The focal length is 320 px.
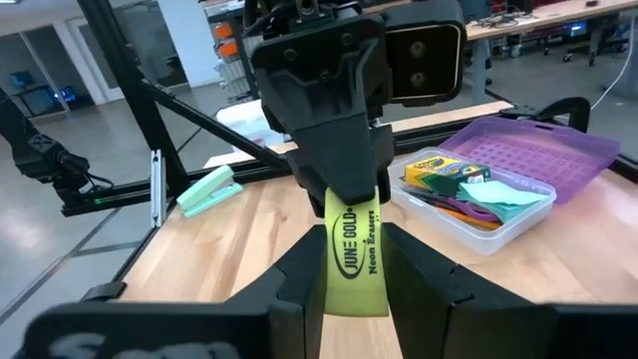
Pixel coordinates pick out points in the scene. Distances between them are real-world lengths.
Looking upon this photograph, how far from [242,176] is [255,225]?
16.6 cm

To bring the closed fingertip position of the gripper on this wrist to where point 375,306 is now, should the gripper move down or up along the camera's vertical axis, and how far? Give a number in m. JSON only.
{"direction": "down", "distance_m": 0.019}

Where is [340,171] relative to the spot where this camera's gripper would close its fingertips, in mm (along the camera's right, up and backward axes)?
(-4, 22, -3)

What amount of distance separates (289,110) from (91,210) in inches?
29.72

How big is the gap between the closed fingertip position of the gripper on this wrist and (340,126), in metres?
0.042

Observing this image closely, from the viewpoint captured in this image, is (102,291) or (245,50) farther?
(245,50)

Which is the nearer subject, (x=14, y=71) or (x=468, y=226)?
(x=468, y=226)

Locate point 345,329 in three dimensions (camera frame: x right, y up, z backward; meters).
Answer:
(0.025, -0.149, -0.323)

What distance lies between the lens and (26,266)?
6.990 feet

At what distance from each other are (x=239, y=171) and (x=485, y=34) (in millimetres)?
2054

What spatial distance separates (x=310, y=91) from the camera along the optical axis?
0.138m

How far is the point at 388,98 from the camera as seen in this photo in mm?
197

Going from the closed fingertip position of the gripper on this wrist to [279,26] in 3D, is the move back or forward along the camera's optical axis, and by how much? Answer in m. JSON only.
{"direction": "forward", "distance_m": 0.045}

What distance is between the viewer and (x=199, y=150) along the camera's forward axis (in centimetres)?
330.5

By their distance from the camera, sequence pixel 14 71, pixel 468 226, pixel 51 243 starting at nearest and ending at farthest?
pixel 468 226, pixel 51 243, pixel 14 71

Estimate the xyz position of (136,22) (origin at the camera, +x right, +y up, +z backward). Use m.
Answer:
(-2.764, 2.384, -4.789)

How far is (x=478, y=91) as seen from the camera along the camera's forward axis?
265.8 cm

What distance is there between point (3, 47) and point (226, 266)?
251.47 inches

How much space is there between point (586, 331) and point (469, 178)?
0.433m

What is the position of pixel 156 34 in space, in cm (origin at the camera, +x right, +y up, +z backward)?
(-251.2, 224.7, -488.6)

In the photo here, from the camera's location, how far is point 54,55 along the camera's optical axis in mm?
4832

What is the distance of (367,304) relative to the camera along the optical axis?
0.097 meters

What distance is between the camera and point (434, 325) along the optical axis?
0.213 feet

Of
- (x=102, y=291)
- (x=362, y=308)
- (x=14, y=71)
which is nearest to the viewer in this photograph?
(x=362, y=308)

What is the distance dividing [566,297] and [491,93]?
335.0 cm

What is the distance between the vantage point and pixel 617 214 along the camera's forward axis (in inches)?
14.80

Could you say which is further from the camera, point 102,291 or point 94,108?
point 94,108
